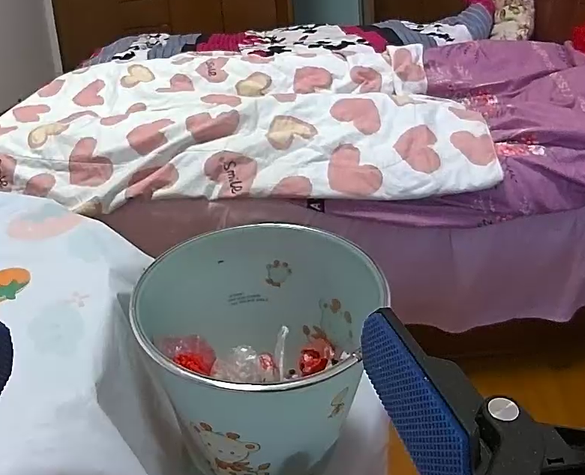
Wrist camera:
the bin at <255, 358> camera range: 40cm
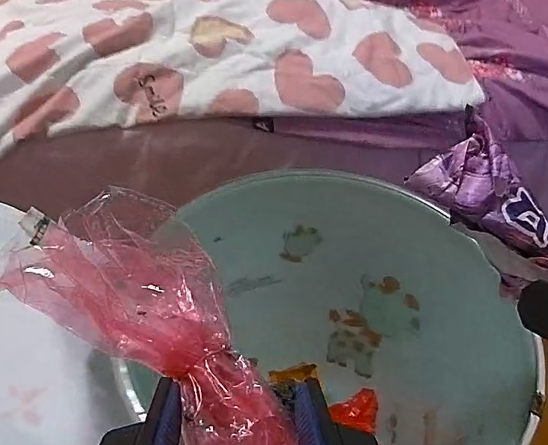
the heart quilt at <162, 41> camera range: 68cm
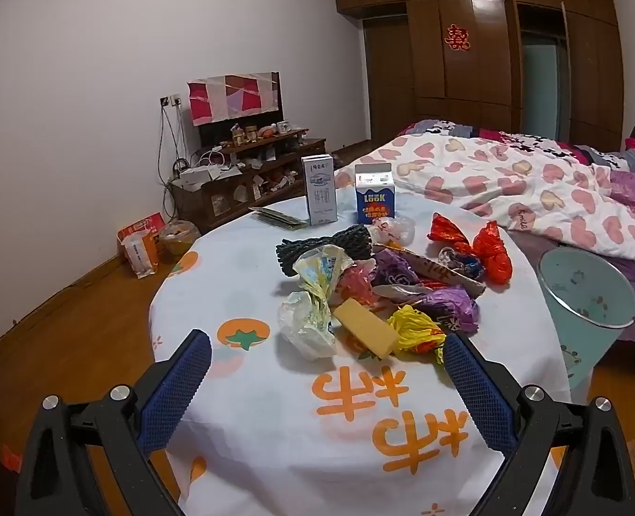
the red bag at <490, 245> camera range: 35cm
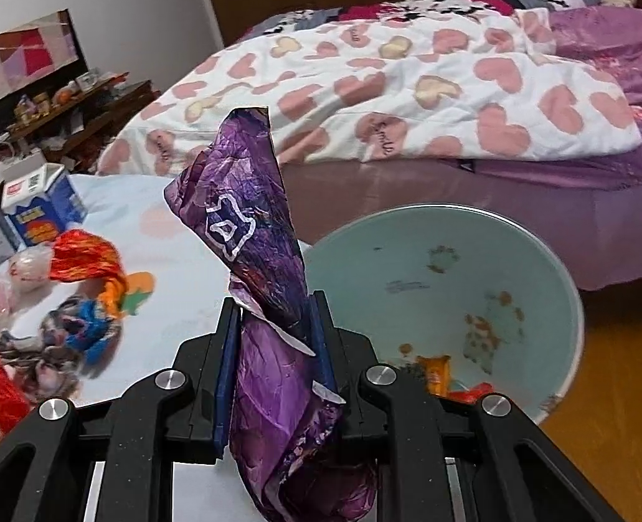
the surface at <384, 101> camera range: 73cm
